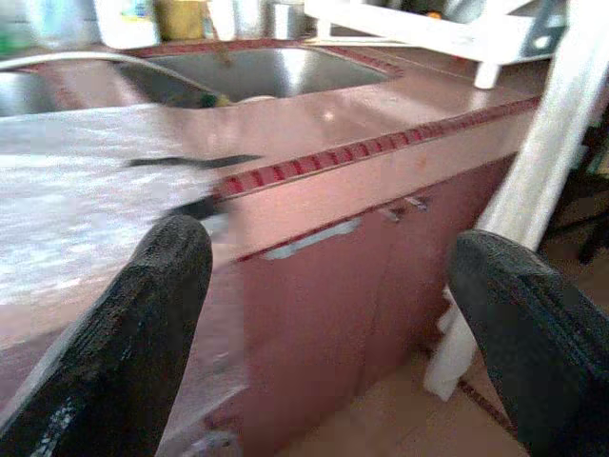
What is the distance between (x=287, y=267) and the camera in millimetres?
480

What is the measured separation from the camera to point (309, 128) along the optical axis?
16.18 inches

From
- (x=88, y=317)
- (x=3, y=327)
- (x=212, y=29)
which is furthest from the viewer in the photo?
(x=212, y=29)

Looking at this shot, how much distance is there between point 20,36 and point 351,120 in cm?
58.4

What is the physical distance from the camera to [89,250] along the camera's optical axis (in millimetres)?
241

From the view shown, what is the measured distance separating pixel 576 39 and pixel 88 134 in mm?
591

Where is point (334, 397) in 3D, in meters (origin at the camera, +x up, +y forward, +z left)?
(-0.378, 0.858, -0.060)

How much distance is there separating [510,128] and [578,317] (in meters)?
0.533

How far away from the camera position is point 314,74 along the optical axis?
818 millimetres

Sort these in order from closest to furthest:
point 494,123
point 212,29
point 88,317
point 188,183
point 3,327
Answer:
point 88,317, point 3,327, point 188,183, point 494,123, point 212,29

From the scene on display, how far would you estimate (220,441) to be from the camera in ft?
2.122

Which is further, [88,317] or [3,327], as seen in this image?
[3,327]

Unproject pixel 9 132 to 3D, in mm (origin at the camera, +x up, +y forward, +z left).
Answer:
(77, 311, 242)

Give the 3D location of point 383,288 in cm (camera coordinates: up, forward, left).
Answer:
(-11.0, 69.6, -13.8)

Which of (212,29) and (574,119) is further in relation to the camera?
(212,29)

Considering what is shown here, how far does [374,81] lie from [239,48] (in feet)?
0.950

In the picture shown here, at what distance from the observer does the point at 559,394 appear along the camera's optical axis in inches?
2.53

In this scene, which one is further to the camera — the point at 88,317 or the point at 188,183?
the point at 188,183

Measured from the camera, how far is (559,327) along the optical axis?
0.065 metres

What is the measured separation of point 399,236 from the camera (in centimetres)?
61.5

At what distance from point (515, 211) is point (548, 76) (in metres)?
0.208

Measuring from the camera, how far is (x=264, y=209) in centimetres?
32.4

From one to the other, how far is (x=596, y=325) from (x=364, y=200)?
0.348m
